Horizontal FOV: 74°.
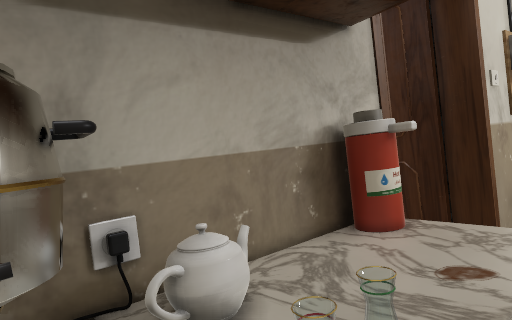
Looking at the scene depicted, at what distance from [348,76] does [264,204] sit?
1.728ft

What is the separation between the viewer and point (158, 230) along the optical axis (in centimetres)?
69.1

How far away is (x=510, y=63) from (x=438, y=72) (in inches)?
19.40

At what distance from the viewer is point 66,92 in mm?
603

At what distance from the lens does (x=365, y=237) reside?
893mm

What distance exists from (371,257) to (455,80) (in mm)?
1529

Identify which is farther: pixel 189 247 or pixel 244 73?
pixel 244 73

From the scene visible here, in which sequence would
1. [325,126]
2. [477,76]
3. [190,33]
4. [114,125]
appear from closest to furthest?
[114,125]
[190,33]
[325,126]
[477,76]

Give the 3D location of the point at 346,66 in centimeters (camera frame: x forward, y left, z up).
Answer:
(109.2, -29.1, 30.0)

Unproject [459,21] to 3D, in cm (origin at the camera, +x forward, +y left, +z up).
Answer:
(180.1, -107.8, 73.4)

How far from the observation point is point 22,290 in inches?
12.52

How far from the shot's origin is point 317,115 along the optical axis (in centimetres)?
99.7

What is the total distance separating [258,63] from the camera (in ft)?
2.862

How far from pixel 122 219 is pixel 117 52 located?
0.322m

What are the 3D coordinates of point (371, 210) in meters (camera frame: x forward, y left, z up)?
(0.928, -0.315, -0.138)

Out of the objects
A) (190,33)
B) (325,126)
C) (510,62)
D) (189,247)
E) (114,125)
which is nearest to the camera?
(189,247)

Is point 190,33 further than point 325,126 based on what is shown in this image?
No

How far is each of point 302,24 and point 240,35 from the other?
23.4cm

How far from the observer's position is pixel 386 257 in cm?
72.7

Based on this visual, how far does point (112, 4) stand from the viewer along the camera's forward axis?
0.659m

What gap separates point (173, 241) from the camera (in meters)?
0.710

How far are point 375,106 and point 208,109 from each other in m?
0.663

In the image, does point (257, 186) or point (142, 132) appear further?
point (257, 186)
